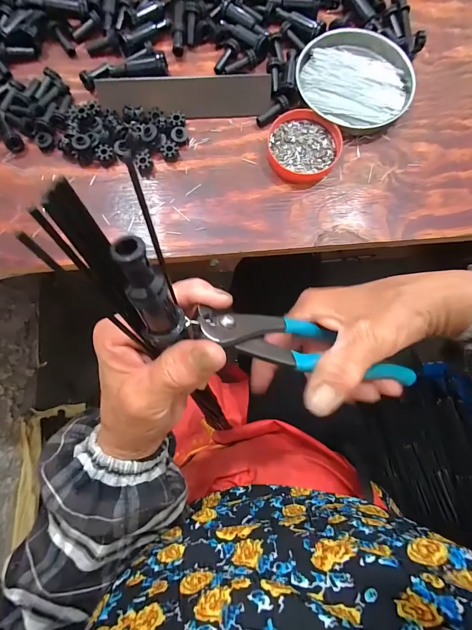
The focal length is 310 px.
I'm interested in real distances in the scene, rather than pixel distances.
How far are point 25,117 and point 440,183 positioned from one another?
0.464 m

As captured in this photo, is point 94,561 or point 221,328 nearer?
point 221,328

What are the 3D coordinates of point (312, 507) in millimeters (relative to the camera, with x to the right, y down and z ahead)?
(64, 160, 255)

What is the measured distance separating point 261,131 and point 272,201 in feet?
0.294

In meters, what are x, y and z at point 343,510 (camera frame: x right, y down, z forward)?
(0.081, 0.148, 0.232)

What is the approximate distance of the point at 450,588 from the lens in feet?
0.484

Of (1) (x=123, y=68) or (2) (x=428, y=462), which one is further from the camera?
(2) (x=428, y=462)

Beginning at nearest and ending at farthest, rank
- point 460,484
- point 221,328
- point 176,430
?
point 221,328, point 176,430, point 460,484

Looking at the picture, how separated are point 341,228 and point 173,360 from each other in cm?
25.6

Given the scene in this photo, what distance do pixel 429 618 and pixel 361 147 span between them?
1.310 feet

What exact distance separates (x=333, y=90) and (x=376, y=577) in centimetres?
44.7

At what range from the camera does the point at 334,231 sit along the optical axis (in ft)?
1.089

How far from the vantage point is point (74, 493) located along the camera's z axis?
0.639ft

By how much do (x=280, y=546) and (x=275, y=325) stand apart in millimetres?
144

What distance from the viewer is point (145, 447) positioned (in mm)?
210

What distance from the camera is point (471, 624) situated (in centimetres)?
13.3

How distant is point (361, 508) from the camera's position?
0.235 metres

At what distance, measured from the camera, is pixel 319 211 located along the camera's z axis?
13.21 inches

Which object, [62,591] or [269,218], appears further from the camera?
[269,218]

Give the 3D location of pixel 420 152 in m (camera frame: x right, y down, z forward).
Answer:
(0.214, -0.188, 0.355)

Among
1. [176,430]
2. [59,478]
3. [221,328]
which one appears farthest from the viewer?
[176,430]

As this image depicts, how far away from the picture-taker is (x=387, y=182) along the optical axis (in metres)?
0.346

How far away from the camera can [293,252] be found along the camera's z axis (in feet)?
1.093
